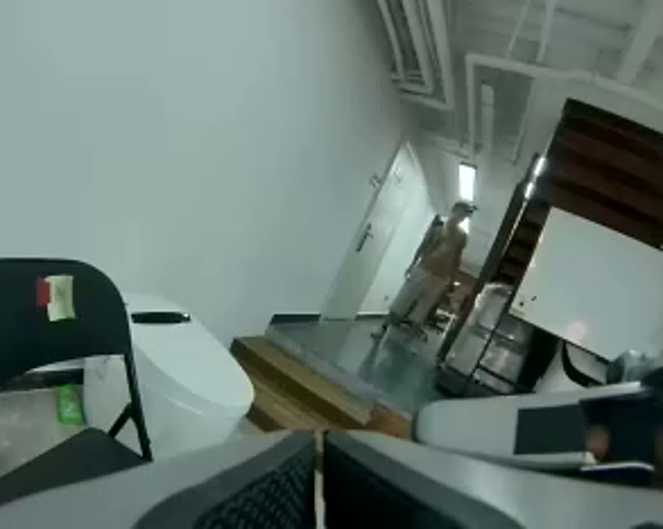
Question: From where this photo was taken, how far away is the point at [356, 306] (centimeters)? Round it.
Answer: Maybe 422 cm.

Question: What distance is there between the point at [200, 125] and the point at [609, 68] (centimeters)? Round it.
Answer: I'd say 254 cm.

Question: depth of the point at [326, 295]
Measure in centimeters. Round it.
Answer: The depth is 334 cm.

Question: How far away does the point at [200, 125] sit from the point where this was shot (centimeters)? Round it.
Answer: Depth: 138 cm.

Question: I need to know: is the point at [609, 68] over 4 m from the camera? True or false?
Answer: False

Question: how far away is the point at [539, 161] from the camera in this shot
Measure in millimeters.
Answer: 2835 mm, roughly.

